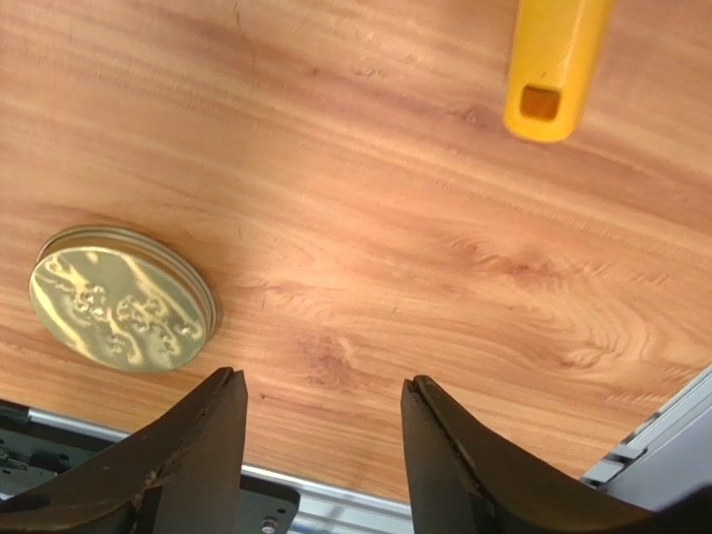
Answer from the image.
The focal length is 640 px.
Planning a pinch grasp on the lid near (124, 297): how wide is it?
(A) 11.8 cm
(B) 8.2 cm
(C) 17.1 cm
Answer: B
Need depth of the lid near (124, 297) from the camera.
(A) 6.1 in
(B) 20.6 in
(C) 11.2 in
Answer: C
